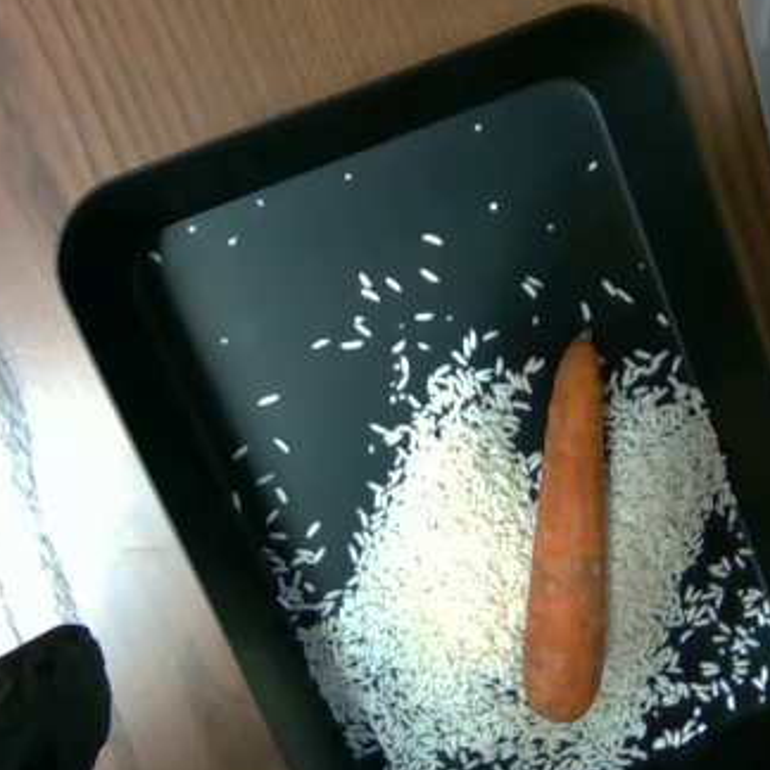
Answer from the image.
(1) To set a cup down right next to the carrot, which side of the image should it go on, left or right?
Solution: right
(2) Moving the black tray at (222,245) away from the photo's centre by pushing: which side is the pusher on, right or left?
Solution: right
